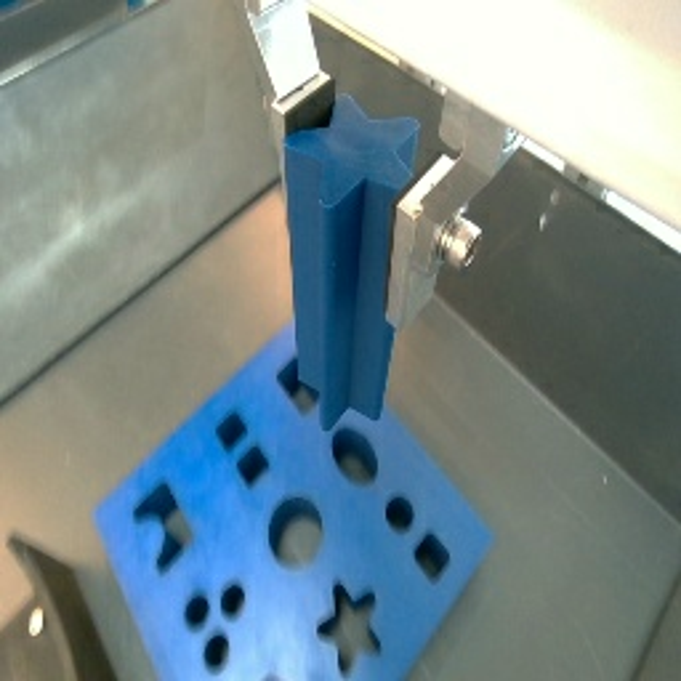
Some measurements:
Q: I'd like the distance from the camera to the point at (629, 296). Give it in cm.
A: I'd estimate 31.8 centimeters.
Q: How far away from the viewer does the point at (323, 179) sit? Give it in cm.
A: Roughly 12.1 centimeters.
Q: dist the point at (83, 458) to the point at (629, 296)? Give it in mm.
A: The distance is about 496 millimeters.
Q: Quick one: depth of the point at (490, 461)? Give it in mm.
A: Roughly 388 millimeters from the viewpoint.
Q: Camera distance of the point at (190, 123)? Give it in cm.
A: It's roughly 50.6 centimeters from the lens.
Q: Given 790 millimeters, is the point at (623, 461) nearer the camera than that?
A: Yes
